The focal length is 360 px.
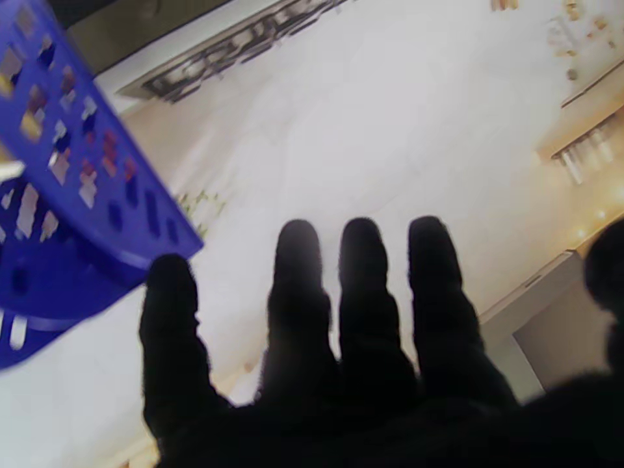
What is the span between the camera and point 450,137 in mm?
466

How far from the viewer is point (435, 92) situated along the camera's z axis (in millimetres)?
463

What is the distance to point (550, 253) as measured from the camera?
0.479 meters

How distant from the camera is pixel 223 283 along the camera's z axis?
51.2 cm

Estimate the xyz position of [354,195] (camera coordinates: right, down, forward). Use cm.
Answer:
(5.8, -5.3, 48.5)

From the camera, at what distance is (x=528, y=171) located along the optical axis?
0.469m

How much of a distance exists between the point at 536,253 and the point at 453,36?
310 millimetres

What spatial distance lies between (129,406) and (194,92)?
0.444 m

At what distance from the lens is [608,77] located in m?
0.474

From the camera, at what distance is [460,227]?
0.474m

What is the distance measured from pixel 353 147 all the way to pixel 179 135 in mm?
236

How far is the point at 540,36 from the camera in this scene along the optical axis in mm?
466

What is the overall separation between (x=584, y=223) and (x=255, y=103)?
0.472 metres

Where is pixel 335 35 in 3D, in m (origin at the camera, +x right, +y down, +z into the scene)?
(0.031, -0.259, 0.462)

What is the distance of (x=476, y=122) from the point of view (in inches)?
18.26

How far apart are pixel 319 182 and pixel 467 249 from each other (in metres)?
0.220

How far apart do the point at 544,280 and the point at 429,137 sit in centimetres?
24.7

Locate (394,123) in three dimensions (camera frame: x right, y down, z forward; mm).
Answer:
(110, -146, 470)
